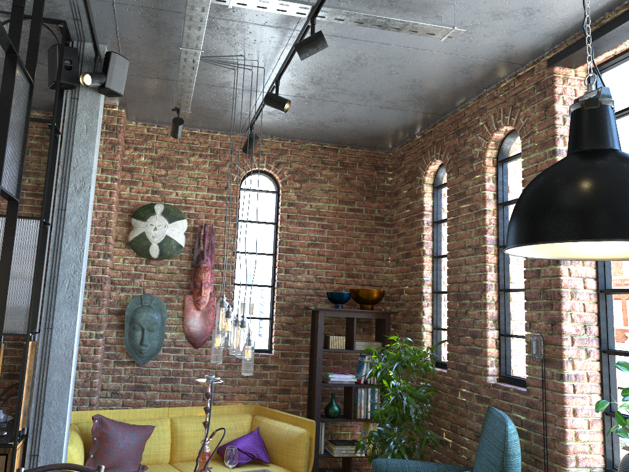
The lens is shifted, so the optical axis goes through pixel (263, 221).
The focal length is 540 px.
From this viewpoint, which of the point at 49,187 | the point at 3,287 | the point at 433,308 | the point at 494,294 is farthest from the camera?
the point at 433,308

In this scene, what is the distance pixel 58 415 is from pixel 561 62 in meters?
3.71

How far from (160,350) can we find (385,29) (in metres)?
3.32

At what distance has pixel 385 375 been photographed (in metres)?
4.00

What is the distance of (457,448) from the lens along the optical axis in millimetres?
3997

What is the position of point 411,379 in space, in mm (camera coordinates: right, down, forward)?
(1312, 1390, 4780)

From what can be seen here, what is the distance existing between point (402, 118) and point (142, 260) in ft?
8.65

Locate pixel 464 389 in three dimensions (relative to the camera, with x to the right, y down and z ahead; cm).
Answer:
(149, 124, 399)

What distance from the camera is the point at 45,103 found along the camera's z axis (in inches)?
188

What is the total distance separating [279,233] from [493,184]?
204cm

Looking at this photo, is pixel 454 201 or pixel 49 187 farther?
pixel 454 201

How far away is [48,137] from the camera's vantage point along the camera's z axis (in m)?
4.94

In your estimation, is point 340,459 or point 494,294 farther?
point 340,459

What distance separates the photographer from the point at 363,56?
3593 mm

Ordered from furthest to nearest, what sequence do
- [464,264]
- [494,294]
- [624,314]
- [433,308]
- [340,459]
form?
[340,459]
[433,308]
[464,264]
[494,294]
[624,314]

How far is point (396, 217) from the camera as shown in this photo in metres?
5.35

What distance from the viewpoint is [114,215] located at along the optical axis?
4.63m

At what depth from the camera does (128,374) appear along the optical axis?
4.79m

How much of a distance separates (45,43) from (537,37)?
314 centimetres

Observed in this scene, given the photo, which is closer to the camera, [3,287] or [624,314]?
[3,287]

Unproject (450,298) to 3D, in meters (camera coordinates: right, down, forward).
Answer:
(1.48, 0.60, 4.26)

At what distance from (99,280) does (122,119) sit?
141 centimetres

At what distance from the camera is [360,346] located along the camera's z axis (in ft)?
16.3
